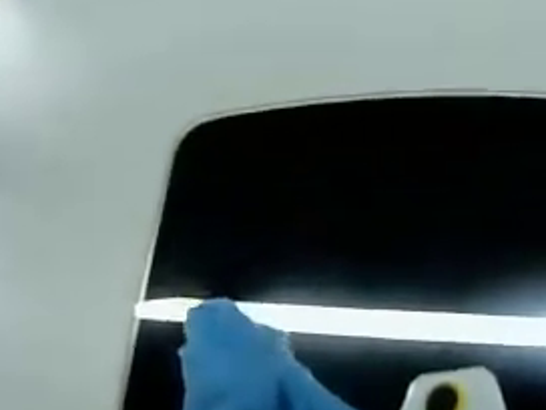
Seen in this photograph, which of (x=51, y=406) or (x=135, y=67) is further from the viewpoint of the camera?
(x=135, y=67)

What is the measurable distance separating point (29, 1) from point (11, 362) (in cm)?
50.4

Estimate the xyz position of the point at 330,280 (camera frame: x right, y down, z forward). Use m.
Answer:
(0.019, 0.024, 0.137)

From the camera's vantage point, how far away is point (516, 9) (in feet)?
0.53

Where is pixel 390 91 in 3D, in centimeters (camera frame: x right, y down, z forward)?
(4.7, -4.7, 16.2)

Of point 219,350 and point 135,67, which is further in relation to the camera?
point 135,67

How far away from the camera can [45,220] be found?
0.734 feet

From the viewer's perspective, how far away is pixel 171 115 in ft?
0.69

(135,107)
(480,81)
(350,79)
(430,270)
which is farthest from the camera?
(135,107)

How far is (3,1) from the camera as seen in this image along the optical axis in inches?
22.52

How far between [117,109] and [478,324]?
21.6 centimetres

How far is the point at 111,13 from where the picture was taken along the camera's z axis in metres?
0.31

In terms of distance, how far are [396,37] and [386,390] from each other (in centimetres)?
14.7

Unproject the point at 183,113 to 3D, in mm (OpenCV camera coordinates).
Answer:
(-44, -47, 209)

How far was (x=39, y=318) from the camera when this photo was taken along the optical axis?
0.633 feet

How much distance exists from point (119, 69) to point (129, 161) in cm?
8.7

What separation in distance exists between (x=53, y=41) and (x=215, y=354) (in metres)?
0.36

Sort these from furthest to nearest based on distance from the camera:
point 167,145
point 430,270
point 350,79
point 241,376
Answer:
point 167,145
point 350,79
point 430,270
point 241,376

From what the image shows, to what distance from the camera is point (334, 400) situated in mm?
105

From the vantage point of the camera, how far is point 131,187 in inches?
7.92

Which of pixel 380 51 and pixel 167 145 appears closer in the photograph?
pixel 380 51

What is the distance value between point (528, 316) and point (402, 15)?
0.14 metres

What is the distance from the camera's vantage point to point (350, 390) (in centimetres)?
11.9
